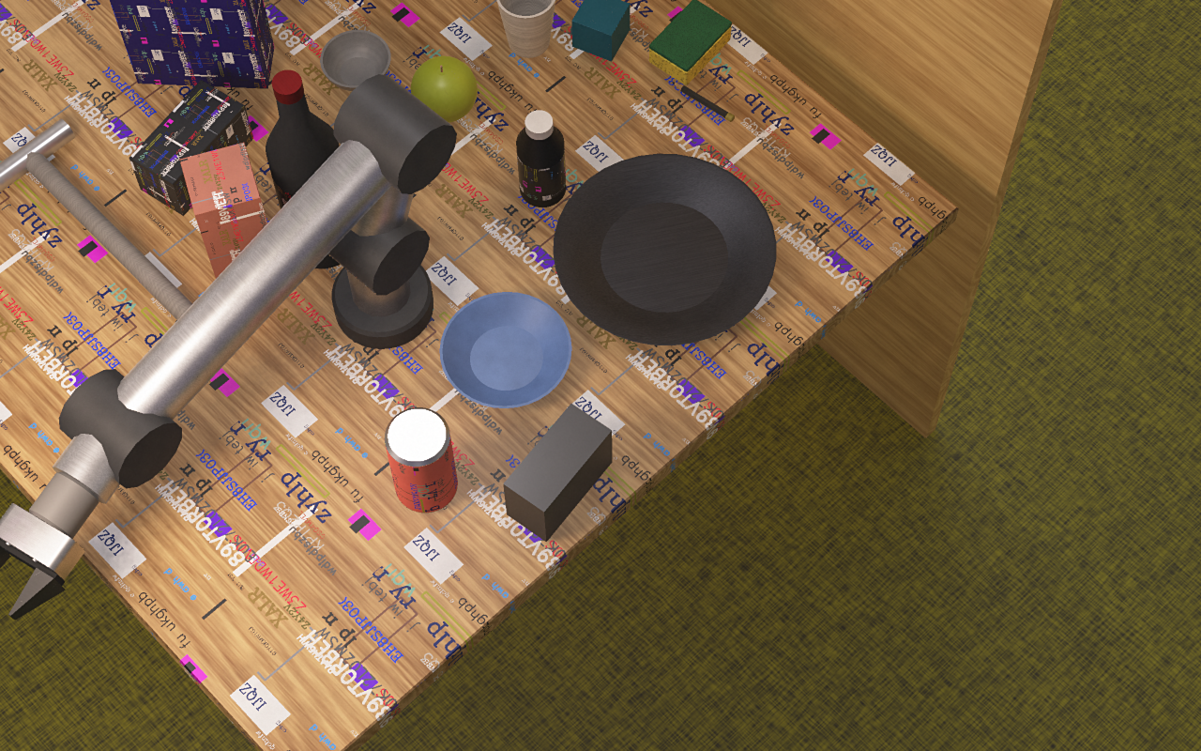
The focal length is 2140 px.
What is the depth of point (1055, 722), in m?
2.814
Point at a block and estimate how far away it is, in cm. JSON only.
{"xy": [558, 472], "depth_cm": 217.2}
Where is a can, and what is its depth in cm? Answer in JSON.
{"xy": [421, 459], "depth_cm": 213.0}
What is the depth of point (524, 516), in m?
2.202
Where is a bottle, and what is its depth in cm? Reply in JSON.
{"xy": [540, 160], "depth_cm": 232.6}
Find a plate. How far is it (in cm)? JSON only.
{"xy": [664, 249], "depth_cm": 237.7}
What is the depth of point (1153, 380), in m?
3.047
